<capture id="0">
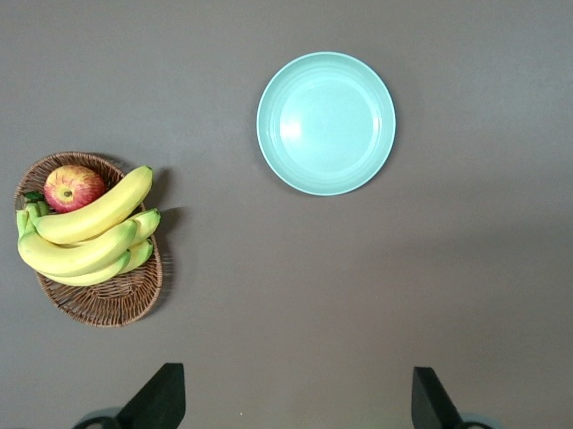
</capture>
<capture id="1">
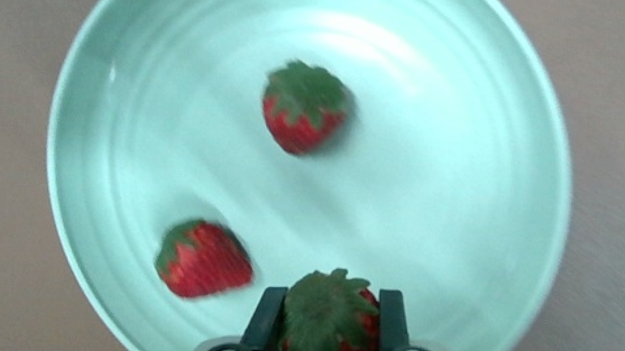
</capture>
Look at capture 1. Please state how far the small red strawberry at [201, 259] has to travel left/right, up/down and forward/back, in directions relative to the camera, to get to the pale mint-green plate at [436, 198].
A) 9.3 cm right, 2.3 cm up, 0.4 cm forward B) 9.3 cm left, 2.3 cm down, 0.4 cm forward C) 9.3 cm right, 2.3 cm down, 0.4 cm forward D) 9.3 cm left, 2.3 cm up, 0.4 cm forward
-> A
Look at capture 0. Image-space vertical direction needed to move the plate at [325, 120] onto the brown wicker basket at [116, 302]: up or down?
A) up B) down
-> B
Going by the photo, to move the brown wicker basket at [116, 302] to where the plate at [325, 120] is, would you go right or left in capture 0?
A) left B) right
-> B
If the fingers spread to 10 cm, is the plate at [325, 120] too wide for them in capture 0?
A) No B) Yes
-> B
